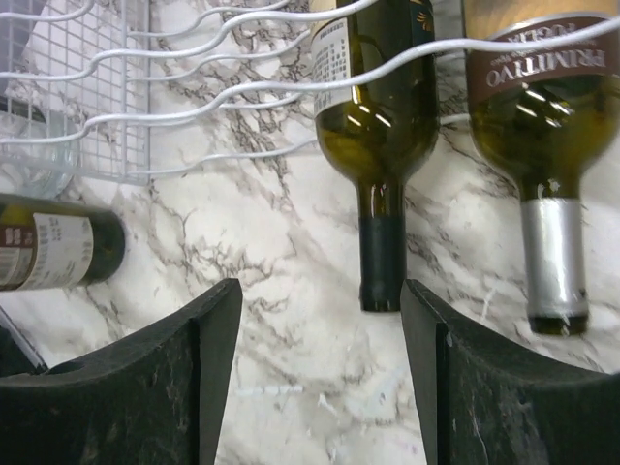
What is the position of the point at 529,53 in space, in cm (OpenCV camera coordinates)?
(10.2, -8.3, 18.8)

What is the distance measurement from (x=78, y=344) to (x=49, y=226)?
142 mm

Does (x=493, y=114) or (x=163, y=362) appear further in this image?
(x=493, y=114)

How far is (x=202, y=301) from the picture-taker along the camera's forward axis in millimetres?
124

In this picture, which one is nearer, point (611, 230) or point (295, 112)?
point (611, 230)

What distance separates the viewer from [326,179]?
31.3cm

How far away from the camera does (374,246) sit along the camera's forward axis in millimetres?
240

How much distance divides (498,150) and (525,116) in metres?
0.022

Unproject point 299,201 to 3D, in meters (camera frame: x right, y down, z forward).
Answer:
(-0.007, -0.023, 0.321)

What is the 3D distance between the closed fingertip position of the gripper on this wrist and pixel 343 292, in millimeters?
156

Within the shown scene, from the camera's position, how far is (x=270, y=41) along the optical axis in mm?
341

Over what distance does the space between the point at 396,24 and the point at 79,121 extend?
1.139ft

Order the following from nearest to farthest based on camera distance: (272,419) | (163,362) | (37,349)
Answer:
(163,362) → (272,419) → (37,349)

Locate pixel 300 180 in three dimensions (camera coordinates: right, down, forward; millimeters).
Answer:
(-6, -39, 322)

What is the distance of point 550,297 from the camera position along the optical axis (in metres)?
0.198

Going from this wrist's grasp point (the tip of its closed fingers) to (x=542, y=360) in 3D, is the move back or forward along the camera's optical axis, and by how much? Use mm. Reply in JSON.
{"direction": "back", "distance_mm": 72}

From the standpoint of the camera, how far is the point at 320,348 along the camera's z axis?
30.7 cm

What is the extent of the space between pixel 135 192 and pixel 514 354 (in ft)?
1.240

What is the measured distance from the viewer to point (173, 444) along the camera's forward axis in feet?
0.292

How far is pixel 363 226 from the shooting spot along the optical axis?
0.803ft

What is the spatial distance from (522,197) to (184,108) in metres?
0.288

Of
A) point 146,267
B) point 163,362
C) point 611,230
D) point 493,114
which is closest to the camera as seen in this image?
point 163,362

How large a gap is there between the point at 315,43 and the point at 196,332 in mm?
193

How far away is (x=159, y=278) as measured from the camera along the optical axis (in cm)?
37.6

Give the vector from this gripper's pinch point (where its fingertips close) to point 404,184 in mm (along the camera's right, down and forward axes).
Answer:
(51, -48, 97)

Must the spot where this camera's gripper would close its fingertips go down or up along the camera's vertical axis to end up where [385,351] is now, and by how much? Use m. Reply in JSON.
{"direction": "down", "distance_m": 0.062}

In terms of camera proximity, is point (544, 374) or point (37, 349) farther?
point (37, 349)
